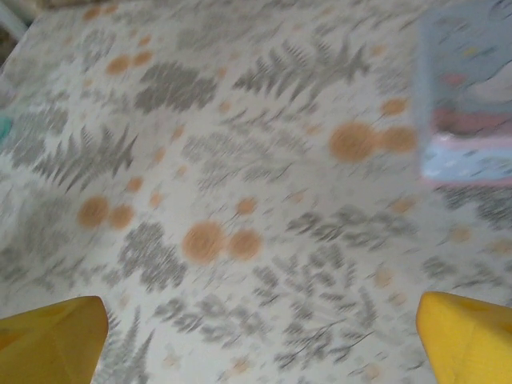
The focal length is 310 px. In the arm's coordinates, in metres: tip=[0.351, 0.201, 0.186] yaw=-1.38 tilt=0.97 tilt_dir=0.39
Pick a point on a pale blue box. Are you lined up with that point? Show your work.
Pale blue box: at (468, 96)
Going straight down, the gripper lands at: (322, 341)
Gap right in the image ≈ 0.123 m
Gap up in the image ≈ 0.141 m
Image right, in the arm's axes = (cos(yaw), sin(yaw)) = (cos(-1.38), sin(-1.38)) = (0.190, -0.982)
Image up, in the arm's axes = (-sin(yaw), cos(yaw)) = (0.982, 0.190)
Move = gap right · image right + gap up · image up = 0.123 · (0.190, -0.982) + 0.141 · (0.982, 0.190) = (0.162, -0.094) m
Goal = tip + move = (0.351, 0.201) + (0.162, -0.094) = (0.513, 0.107) m
Distance to move = √(0.162² + (-0.094)²) = 0.187 m
Lined up (within 0.02 m)? 0.187 ≥ 0.02, so no
